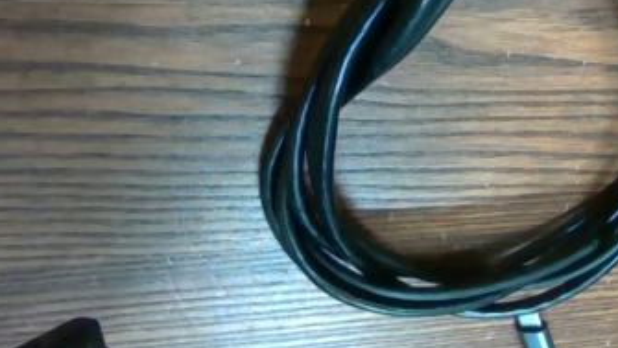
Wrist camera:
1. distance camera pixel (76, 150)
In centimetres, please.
15.9 cm
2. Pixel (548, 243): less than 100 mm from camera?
No
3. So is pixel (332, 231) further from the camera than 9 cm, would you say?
Yes
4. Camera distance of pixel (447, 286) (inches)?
7.0 in
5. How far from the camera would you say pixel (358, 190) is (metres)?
0.175 m
